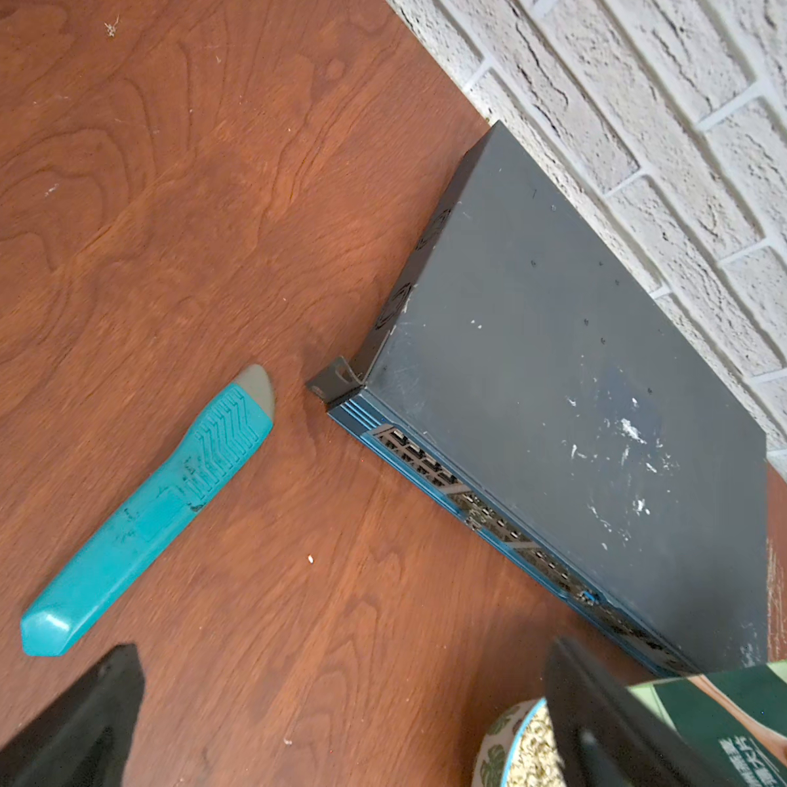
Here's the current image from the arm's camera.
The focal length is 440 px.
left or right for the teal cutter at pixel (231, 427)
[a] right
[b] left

b

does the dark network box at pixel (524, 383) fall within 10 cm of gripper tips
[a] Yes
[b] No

b

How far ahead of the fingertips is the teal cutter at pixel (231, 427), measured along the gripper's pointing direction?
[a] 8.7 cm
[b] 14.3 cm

b

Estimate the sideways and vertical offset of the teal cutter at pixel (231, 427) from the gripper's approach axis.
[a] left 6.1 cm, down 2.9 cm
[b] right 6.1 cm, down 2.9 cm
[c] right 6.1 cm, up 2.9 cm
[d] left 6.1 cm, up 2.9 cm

a

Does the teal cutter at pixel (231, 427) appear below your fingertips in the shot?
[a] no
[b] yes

a

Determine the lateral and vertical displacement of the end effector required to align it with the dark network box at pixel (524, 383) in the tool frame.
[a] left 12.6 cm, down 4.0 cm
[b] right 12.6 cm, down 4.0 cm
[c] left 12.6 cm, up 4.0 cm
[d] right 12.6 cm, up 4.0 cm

b

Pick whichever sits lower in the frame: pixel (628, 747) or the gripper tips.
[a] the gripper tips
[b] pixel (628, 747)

b

